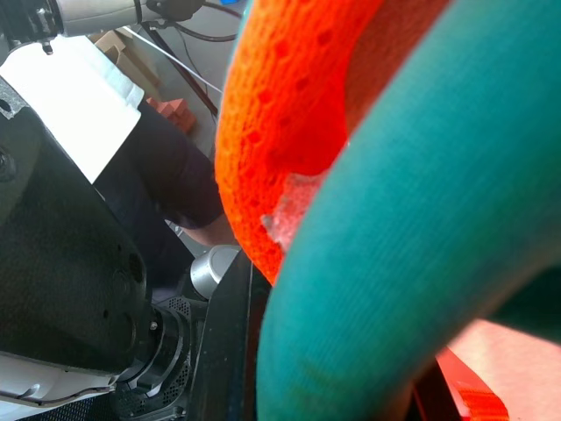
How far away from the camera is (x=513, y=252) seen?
0.04 meters

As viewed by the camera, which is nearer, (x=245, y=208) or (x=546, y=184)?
(x=546, y=184)

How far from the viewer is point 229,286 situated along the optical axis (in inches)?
2.79

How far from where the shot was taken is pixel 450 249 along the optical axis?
0.04 metres

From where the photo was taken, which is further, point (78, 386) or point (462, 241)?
point (78, 386)

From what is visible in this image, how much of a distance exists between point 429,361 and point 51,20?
1.321ft

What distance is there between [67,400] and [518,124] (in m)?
0.25

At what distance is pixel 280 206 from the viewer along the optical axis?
0.06 metres

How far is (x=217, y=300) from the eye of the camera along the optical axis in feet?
0.23

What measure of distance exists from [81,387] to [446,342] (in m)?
0.23

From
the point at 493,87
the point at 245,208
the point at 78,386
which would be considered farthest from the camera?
the point at 78,386

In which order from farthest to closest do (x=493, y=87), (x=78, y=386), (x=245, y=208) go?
(x=78, y=386) → (x=245, y=208) → (x=493, y=87)

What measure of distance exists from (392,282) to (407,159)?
0.02m

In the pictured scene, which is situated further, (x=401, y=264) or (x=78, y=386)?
(x=78, y=386)

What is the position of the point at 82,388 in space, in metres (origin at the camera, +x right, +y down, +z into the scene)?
(-0.116, 0.107, 0.205)

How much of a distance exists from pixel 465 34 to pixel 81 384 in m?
0.25

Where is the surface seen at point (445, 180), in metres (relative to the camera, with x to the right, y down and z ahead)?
(0.020, -0.004, 0.041)

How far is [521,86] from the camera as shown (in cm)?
3.7

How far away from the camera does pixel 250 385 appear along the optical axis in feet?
0.19

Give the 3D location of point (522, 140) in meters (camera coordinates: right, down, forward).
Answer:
(0.027, -0.008, 0.038)

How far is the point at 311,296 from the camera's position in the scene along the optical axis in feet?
0.17

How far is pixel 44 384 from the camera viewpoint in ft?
0.59
